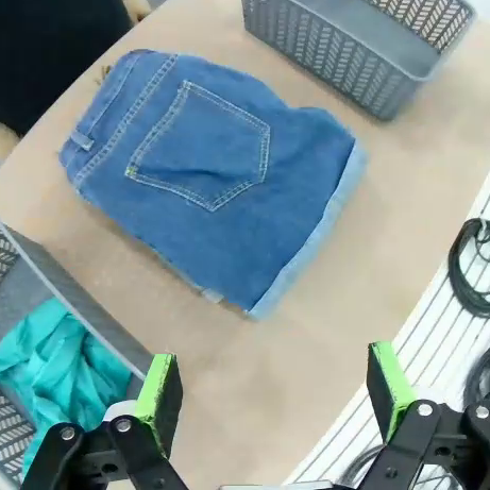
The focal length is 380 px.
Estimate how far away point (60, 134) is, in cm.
50.0
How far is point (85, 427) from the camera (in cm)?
37.0
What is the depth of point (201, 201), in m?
0.391
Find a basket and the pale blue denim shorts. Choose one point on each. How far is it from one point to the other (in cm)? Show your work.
Basket: pixel (374, 37), depth ≈ 55.4 cm
Pale blue denim shorts: pixel (233, 181), depth ≈ 40.4 cm
Gap in the image plane ≈ 34.4 cm
Depth gap = 55.4 − 40.4 = 15.0 cm
Total distance = √(gap in the image plane² + depth gap²) = √(34.4² + 15.0²) = 37.5 cm
